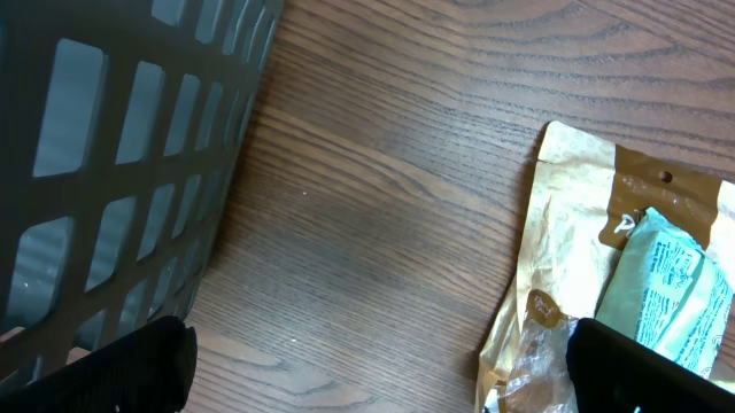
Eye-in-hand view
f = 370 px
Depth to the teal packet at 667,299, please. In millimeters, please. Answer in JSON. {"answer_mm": 193}
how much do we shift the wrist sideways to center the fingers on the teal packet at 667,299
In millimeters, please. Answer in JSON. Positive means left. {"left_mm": -157}
